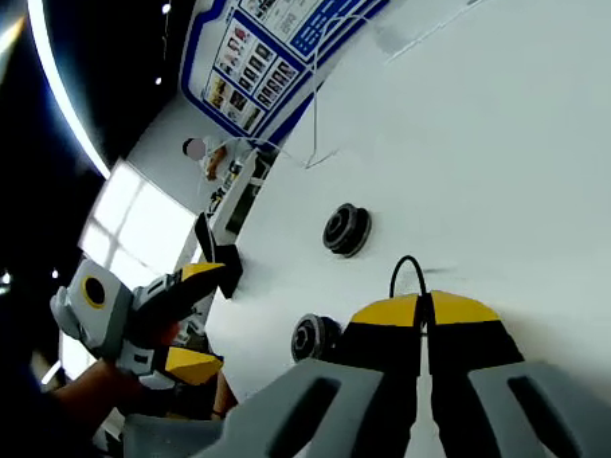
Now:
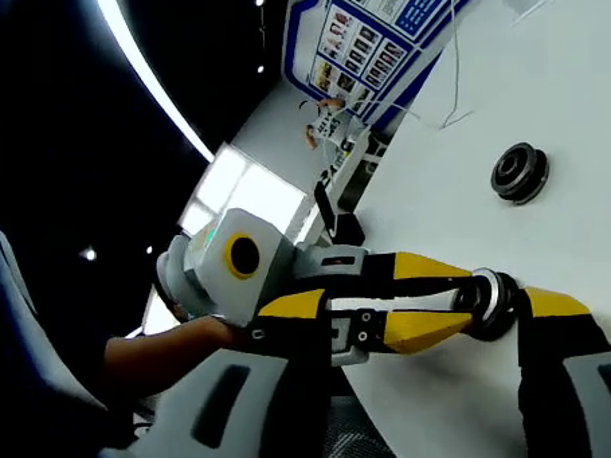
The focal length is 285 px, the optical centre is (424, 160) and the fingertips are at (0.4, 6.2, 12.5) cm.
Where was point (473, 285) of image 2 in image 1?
[303, 327]
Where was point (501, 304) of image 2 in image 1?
[324, 342]
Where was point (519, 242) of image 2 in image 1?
[338, 291]
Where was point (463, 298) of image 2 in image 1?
[297, 338]
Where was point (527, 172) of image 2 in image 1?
[348, 231]
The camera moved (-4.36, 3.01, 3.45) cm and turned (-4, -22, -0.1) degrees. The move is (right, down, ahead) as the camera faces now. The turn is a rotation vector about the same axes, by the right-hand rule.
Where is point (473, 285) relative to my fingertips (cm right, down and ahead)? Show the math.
In image 1: (303, 327)
Lens distortion: too large to triangulate
Depth by eye ≈ 14.7 cm
Right of the camera ≈ 2.7 cm
Down from the camera ≈ 7.0 cm
From the fingertips = (right, down, depth) − fingertips = (2.7, 7.0, 14.7) − (0.4, 6.2, 12.5) = (2.3, 0.8, 2.2) cm
Would closing now pinch that exact spot? no
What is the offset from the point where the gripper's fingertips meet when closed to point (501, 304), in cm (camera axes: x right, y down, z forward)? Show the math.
In image 1: (324, 342)
Lens distortion: too large to triangulate
Depth by eye ≈ 12.9 cm
Right of the camera ≈ 4.0 cm
Down from the camera ≈ 7.4 cm
From the fingertips = (right, down, depth) − fingertips = (4.0, 7.4, 12.9) − (0.4, 6.2, 12.5) = (3.6, 1.2, 0.4) cm
Would closing now pinch that exact spot? maybe
